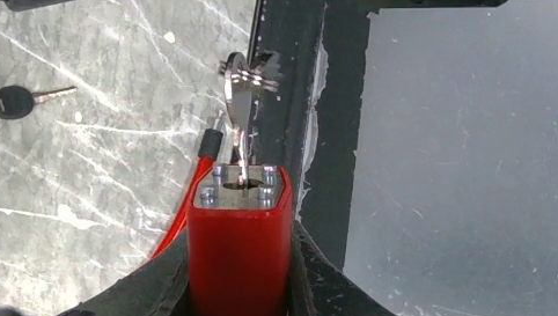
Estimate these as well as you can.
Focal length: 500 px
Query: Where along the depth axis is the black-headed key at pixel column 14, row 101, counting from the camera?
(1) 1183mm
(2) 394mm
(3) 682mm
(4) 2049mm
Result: 2
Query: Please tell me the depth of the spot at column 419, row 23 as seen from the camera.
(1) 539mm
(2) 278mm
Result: 1
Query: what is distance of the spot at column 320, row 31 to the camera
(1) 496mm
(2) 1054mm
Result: 1
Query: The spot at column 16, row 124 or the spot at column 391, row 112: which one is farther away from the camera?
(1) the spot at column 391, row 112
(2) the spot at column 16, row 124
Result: 1
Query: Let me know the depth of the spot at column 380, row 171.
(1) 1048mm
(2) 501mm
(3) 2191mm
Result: 2
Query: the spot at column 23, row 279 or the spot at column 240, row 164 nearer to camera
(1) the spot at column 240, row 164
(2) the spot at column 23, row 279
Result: 1
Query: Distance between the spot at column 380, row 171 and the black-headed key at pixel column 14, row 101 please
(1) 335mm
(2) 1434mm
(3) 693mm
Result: 1
